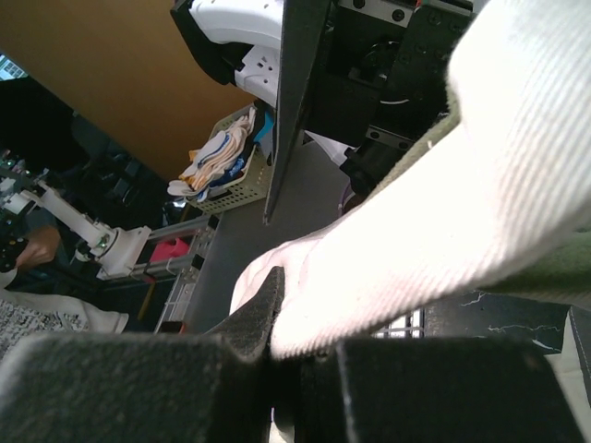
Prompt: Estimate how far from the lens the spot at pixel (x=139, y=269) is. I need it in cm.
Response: 95.0 cm

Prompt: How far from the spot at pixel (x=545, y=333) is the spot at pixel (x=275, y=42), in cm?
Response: 41.9 cm

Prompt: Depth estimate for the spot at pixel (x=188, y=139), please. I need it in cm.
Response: 122.8 cm

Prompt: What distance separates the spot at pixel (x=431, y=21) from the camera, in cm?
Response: 16.5 cm

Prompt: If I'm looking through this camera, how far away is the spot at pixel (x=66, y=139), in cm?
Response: 233.2 cm

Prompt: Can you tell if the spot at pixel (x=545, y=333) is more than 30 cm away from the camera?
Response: yes

